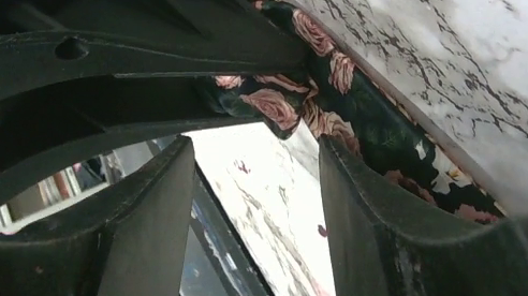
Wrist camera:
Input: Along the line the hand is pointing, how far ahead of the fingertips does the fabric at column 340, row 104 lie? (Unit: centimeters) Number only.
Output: 1.1
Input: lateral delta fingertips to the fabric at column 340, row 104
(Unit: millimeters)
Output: right by 30
